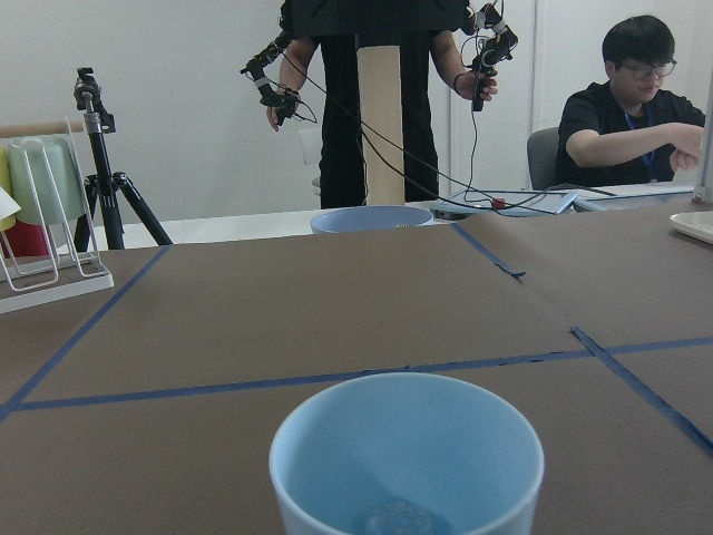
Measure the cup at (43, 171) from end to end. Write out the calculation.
Real size ≈ 9.0 cm
Opposite edges: (39, 136), (51, 223)
Size in the image = √((51 - 39)² + (223 - 136)²) = 88 px
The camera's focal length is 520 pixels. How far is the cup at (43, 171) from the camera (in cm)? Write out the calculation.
Distance = focal length · real size / size in the image = 520 · 9.0 / 88 = 53.2 cm
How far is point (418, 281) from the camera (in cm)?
52.5
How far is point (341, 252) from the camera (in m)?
0.639
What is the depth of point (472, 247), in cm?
62.2
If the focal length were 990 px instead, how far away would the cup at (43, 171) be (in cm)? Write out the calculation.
Distance = focal length · real size / size in the image = 990 · 9.0 / 88 = 101.2 cm
